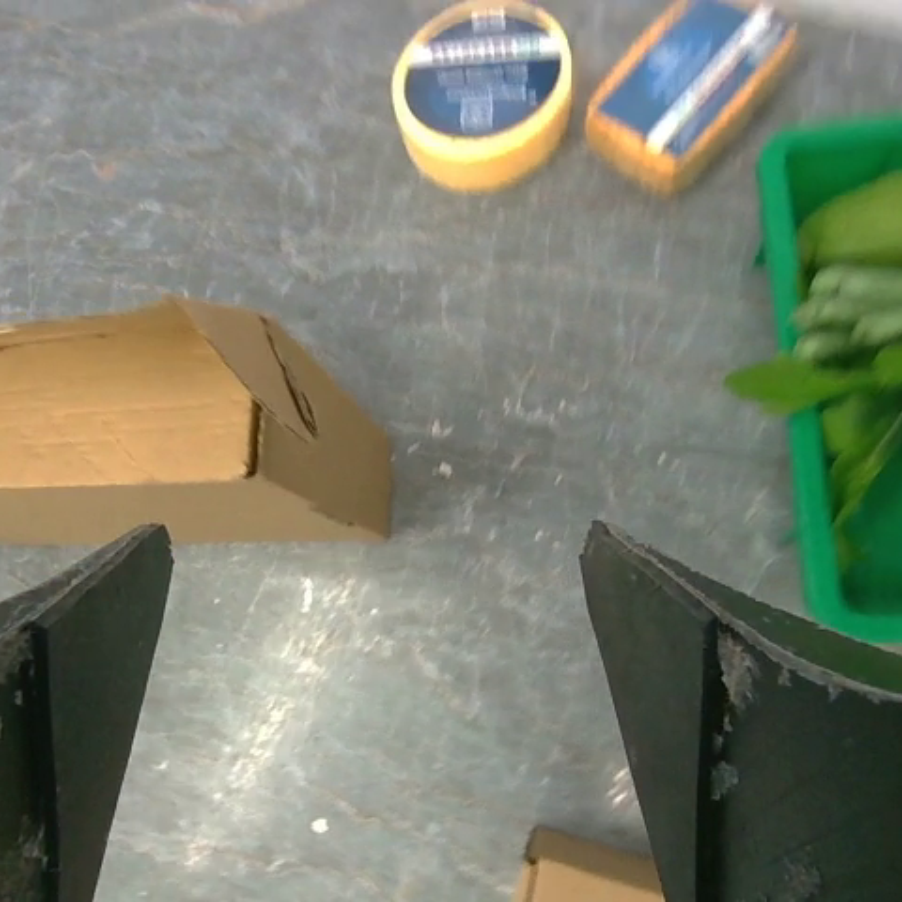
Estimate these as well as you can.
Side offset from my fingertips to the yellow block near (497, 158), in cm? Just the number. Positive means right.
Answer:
+7.3
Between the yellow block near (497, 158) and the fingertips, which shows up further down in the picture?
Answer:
the fingertips
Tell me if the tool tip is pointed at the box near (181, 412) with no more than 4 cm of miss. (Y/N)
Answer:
N
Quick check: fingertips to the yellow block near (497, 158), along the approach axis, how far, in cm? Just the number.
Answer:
32.5
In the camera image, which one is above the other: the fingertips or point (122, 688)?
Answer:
the fingertips
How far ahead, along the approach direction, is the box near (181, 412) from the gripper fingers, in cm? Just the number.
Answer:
9.8
